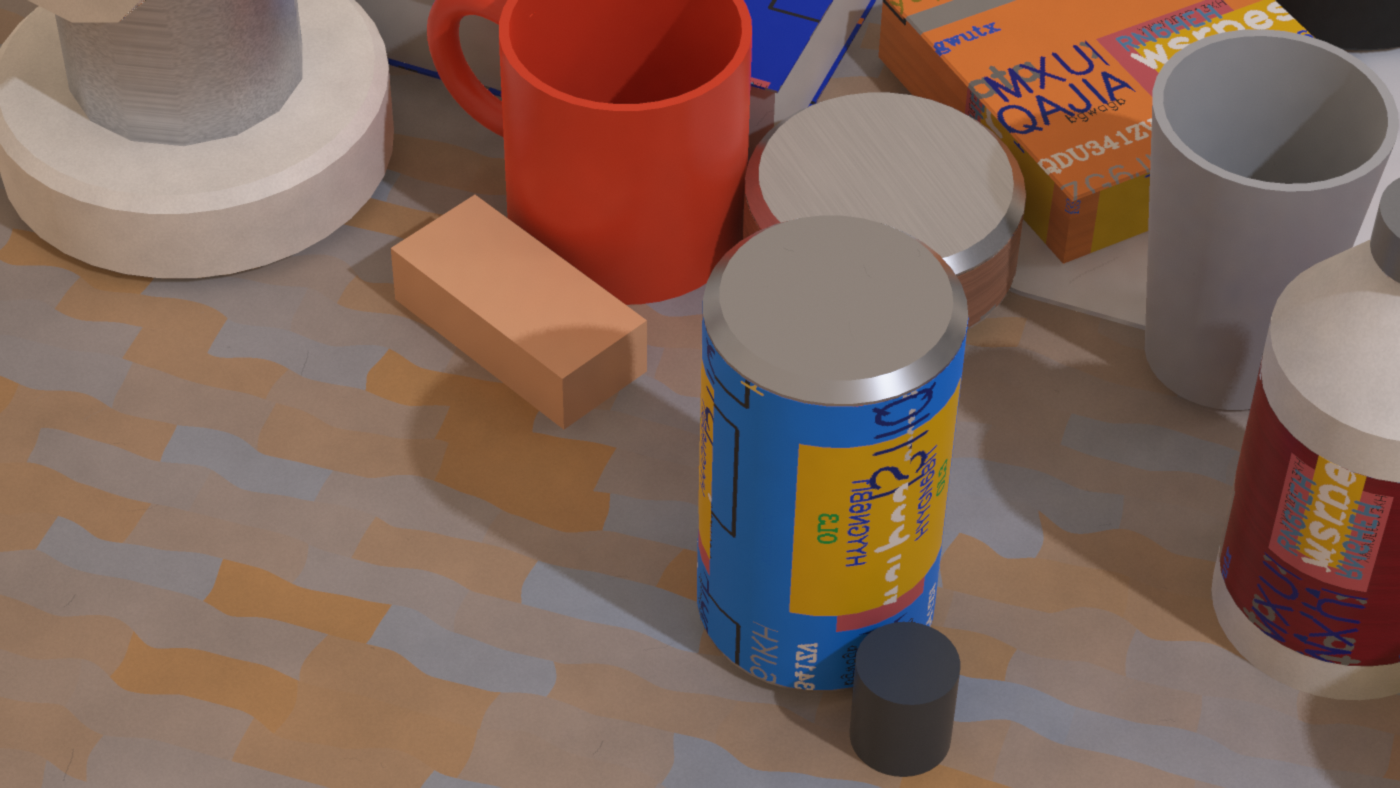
the can at (x=824, y=443) depth from viewpoint: 703 mm
the cylinder at (x=904, y=698) to the point at (x=291, y=472) dist: 202 mm
distant one of the point at (x=814, y=41), the cylinder at (x=904, y=698): the point at (x=814, y=41)
